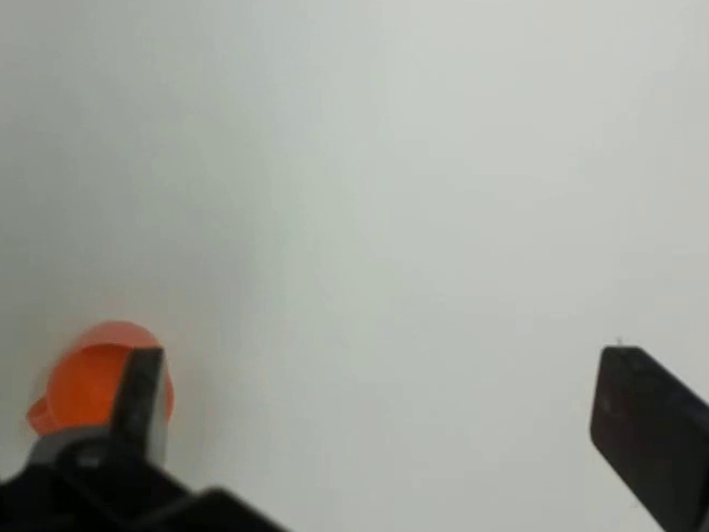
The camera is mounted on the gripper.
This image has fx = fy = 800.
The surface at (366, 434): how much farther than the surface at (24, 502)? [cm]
31.2
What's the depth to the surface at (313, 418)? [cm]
41.1
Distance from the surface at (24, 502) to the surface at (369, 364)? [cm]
30.3
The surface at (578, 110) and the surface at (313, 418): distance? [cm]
19.3
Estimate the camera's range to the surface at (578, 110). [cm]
37.4
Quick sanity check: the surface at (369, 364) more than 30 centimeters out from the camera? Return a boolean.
true
